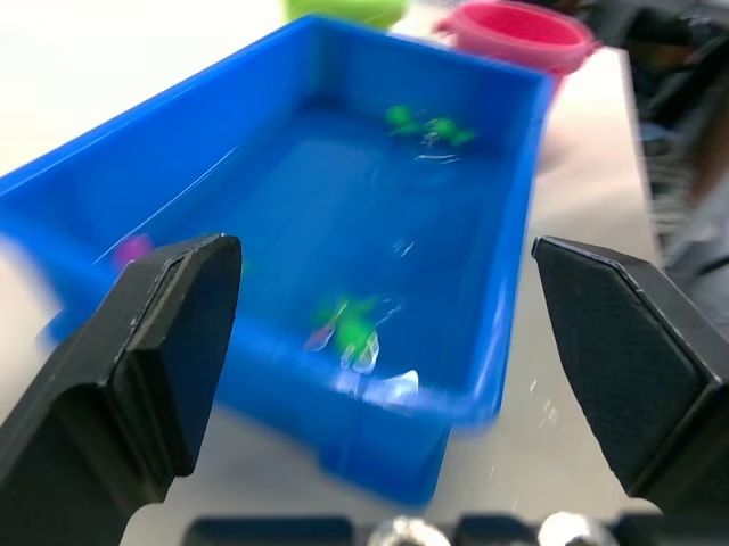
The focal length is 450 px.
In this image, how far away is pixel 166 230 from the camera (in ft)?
0.813

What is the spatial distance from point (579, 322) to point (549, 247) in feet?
0.062

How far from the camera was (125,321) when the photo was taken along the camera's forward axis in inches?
2.40

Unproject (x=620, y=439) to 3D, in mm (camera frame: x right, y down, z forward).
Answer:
(40, 27, 71)

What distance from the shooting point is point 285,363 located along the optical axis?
131 mm

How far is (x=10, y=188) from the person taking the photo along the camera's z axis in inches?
6.43

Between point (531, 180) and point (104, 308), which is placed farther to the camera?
point (531, 180)

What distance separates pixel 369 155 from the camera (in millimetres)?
350

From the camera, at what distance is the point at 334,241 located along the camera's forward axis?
0.271 metres

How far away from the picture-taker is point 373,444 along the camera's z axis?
0.152 m

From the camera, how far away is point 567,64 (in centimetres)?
35.4

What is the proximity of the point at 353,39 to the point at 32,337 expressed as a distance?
289mm

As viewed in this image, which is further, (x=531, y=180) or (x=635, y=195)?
(x=635, y=195)

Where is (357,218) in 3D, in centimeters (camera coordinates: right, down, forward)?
(-0.6, -3.3, 29.2)

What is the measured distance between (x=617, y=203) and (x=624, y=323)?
0.350 metres

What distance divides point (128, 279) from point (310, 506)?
0.131 m

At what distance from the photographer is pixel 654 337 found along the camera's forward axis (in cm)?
6.3

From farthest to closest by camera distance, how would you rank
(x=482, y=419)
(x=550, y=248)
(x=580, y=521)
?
1. (x=482, y=419)
2. (x=550, y=248)
3. (x=580, y=521)

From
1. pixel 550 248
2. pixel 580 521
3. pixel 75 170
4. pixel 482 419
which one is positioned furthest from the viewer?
pixel 75 170

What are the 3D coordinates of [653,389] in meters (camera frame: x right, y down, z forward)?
(0.040, 0.017, 0.063)

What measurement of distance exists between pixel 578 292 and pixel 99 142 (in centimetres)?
20.1

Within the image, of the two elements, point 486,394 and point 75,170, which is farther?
point 75,170

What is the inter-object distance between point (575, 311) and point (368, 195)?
0.788 feet
